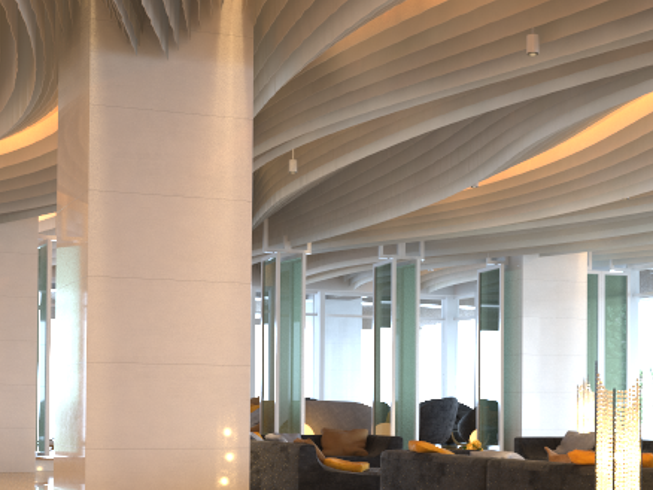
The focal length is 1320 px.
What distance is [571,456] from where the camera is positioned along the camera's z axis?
26.9 ft

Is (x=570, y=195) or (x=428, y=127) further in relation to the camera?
(x=570, y=195)

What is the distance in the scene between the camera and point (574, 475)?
8.17 m

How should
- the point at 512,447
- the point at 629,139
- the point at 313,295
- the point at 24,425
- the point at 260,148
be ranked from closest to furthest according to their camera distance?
the point at 260,148 → the point at 629,139 → the point at 24,425 → the point at 512,447 → the point at 313,295

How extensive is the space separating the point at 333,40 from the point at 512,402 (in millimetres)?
13265

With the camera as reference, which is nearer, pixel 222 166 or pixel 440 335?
pixel 222 166

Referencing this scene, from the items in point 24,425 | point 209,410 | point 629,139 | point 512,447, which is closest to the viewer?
point 209,410

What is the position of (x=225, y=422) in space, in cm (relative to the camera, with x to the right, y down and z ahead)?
(-76, 133, 985)

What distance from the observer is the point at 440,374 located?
29761 mm

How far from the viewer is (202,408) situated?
32.1ft

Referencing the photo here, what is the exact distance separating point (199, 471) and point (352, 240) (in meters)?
11.2

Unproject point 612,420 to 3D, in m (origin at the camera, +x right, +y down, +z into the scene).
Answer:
(1.56, 0.96, 7.14)

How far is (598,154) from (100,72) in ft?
23.7

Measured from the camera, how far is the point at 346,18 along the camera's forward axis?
9140 millimetres

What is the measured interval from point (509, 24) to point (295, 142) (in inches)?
147

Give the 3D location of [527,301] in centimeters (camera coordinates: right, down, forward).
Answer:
(333, 95, 2195)

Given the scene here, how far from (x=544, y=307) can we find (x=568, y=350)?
850mm

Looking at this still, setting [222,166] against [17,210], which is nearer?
[222,166]

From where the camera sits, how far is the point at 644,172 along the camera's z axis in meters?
15.3

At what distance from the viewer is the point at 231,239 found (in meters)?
10.0

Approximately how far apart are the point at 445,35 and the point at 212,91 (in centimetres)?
183

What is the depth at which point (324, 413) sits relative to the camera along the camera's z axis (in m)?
23.6

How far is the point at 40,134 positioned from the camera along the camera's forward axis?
15.0 meters
